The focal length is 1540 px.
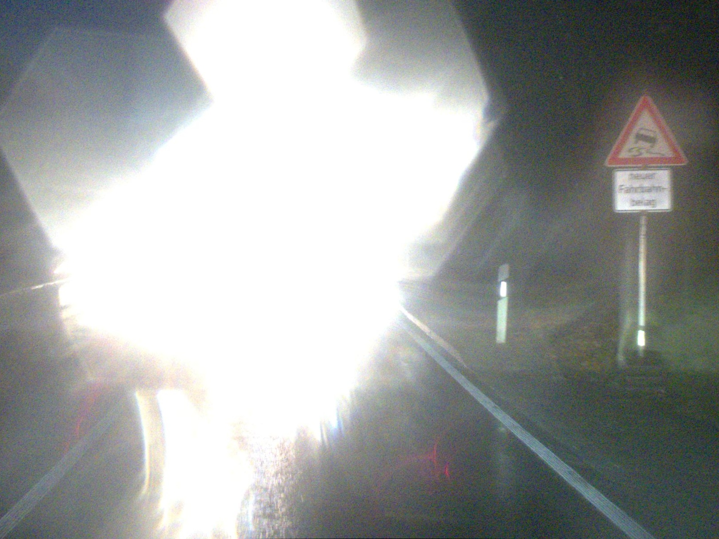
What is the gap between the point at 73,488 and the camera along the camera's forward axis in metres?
9.94

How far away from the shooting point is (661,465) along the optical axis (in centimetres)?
1083

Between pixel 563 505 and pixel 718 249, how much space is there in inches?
390

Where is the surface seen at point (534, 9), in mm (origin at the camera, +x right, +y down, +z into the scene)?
(3623, -5368, 31901)

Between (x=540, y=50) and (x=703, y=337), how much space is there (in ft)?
55.2

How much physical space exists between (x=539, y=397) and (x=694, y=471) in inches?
187

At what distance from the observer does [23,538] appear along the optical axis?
26.8ft

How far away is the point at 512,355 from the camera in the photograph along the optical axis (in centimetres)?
1854

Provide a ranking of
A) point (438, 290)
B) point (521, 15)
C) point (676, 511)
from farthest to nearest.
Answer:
point (438, 290) > point (521, 15) > point (676, 511)

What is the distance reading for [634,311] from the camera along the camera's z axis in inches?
754

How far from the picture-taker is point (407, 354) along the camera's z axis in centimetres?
4999

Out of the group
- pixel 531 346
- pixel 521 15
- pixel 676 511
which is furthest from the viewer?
pixel 521 15

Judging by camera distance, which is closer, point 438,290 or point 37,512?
point 37,512

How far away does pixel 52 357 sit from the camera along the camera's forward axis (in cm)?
2069

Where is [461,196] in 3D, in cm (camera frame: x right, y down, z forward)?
(330, -234, 4971)

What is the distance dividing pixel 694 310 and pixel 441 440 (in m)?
34.0

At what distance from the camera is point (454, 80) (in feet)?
183

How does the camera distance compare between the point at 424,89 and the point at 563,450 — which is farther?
the point at 424,89

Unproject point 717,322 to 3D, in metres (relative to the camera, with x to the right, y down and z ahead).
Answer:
(3.90, 0.57, 16.71)

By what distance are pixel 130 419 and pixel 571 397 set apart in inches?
169

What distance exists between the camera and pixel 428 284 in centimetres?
4156

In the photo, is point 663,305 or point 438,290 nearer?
point 663,305

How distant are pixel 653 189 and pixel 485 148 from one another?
3400 centimetres
